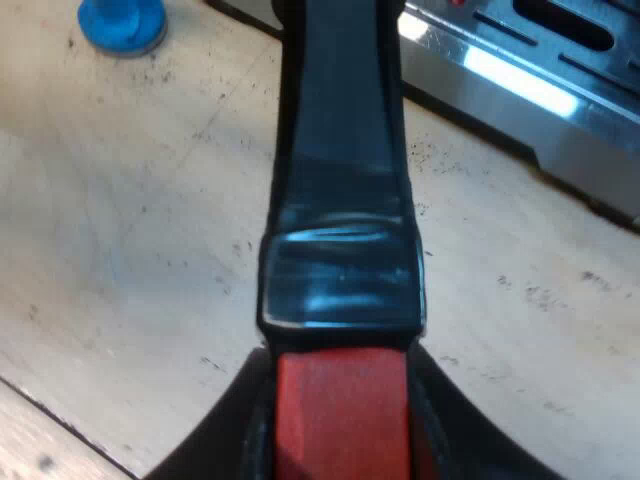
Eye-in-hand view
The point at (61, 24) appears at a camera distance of 14.9 in.
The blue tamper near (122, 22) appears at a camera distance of 14.0 in.
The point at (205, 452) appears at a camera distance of 2.9 in.
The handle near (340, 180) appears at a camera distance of 3.9 in.
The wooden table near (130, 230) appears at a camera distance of 13.1 in.
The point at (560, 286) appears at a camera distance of 13.1 in.
